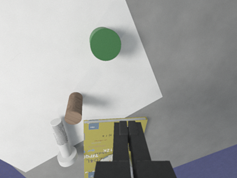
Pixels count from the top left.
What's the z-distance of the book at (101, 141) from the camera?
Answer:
286 millimetres
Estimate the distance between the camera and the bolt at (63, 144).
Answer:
244 millimetres
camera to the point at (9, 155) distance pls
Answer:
264 millimetres
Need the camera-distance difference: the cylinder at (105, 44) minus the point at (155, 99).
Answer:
-113 millimetres
